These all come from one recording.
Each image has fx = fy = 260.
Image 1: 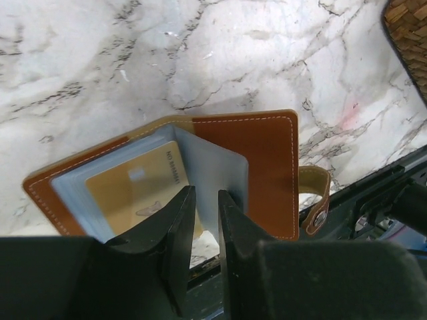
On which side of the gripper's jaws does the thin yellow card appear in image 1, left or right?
Left.

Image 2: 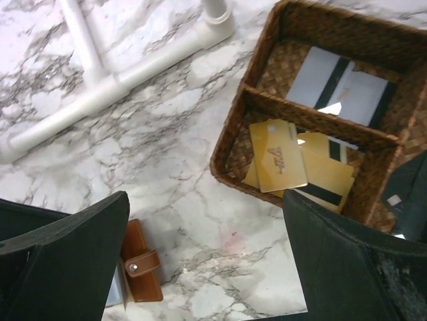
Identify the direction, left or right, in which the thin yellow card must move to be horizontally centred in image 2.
Left.

